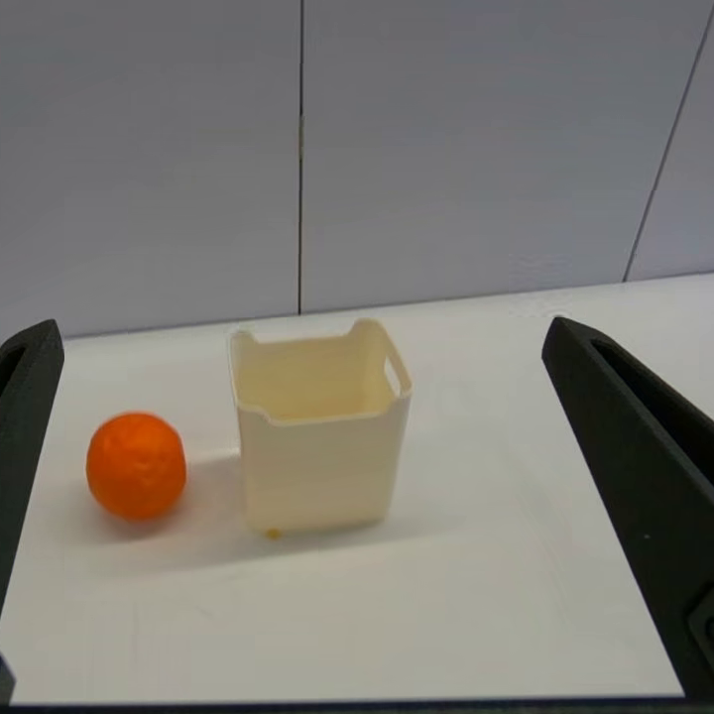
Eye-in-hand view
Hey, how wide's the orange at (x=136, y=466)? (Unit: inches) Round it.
Approximately 3 in
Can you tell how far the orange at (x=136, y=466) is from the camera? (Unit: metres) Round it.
Approximately 0.45 m
